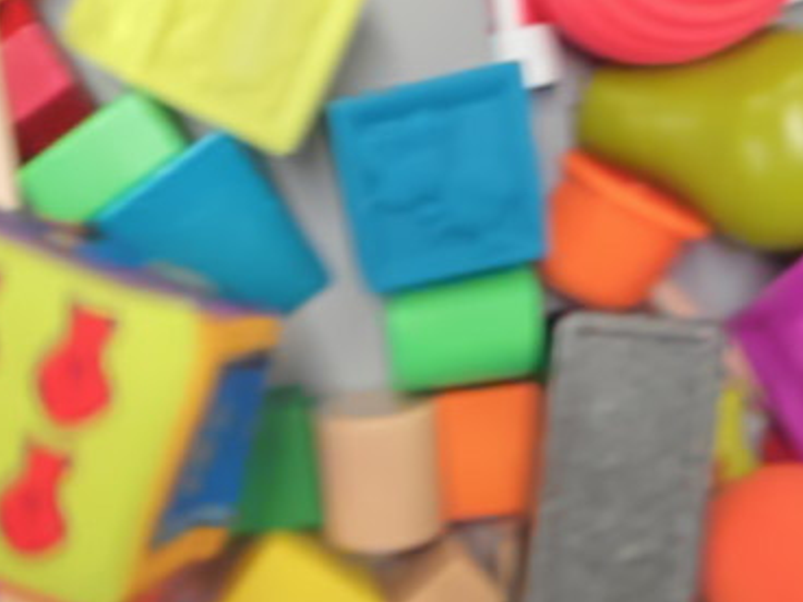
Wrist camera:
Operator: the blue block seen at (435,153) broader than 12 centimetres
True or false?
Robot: false
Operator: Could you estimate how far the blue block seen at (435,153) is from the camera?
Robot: The blue block seen at (435,153) sits about 31.2 centimetres away.
